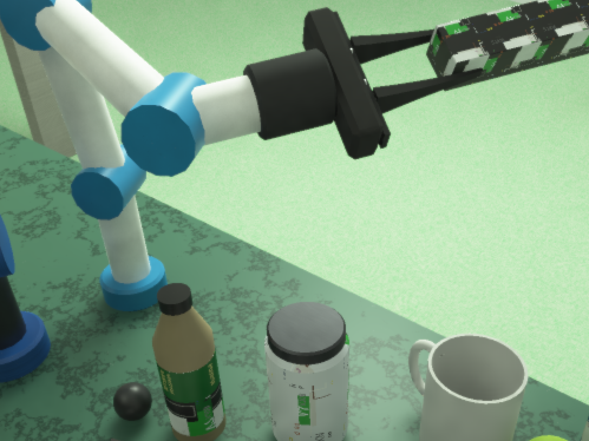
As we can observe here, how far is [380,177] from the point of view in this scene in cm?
248.5

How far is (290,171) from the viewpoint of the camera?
2.553m

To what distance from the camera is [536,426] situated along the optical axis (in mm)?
639

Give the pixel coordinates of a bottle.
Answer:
[188,368]

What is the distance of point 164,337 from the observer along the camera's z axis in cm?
56.7

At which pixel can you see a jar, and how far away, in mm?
(308, 376), 553 mm

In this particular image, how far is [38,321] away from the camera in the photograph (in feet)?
2.459

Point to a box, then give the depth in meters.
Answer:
[542, 31], 0.580 meters

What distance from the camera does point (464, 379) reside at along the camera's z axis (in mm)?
634

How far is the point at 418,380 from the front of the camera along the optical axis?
65.0 cm

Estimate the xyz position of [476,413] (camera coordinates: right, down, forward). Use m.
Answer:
(0.154, 0.164, 0.541)

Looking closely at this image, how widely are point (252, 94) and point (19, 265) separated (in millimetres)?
540

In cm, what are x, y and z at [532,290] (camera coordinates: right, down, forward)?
(69.6, 20.6, 188.9)

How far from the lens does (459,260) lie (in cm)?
202.7
